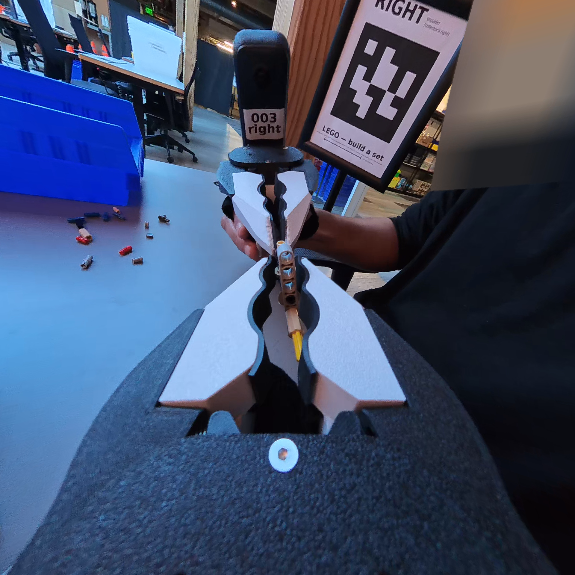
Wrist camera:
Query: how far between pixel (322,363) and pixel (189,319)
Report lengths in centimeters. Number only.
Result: 5.2
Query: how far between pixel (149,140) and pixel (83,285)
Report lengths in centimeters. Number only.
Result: 351.1
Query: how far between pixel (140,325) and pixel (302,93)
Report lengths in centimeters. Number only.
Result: 74.2
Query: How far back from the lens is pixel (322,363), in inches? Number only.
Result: 2.9
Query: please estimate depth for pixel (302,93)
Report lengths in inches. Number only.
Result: 25.9
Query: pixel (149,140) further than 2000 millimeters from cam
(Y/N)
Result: Y
